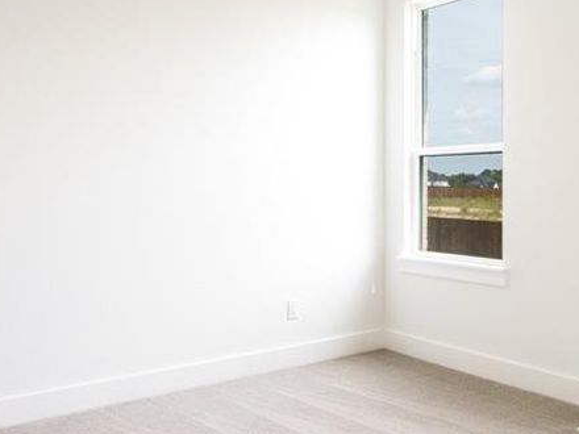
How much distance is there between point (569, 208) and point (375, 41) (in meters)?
1.93

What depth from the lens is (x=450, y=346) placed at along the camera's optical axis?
4.40 metres

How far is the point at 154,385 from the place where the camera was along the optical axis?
4.07 metres

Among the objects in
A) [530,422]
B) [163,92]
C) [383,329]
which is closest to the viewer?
[530,422]

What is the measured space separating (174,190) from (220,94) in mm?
630

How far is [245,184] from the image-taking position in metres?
4.37

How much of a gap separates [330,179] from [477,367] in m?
1.52

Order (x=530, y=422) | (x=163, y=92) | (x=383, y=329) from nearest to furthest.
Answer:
(x=530, y=422), (x=163, y=92), (x=383, y=329)

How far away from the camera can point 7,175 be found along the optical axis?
363cm

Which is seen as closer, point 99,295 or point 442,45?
point 99,295

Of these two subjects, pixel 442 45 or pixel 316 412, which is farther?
pixel 442 45

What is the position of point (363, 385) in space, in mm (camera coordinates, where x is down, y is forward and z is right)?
(957, 4071, 437)

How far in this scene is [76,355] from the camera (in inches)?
152

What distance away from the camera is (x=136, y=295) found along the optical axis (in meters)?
4.02

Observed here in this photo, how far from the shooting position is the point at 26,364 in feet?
12.2

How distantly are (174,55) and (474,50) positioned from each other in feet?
5.99

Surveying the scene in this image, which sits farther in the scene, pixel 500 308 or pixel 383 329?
pixel 383 329

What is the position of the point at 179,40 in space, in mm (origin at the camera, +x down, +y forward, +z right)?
(-999, 4072, -600)

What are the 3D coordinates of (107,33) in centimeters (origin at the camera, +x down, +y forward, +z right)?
(-97, 385, -93)

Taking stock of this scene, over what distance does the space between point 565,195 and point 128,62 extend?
2447 mm

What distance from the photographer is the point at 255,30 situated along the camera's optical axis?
4.35 m

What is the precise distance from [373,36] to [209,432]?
2819 millimetres

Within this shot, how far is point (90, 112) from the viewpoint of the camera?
383 centimetres
